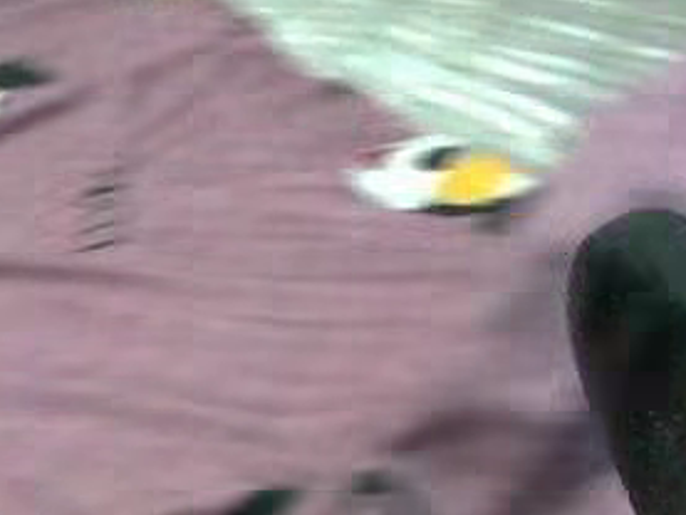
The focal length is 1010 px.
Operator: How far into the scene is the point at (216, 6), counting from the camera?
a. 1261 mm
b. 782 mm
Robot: b
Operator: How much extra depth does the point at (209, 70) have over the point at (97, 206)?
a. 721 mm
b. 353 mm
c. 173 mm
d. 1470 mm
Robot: c
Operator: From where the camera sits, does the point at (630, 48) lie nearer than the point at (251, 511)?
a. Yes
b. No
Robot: b
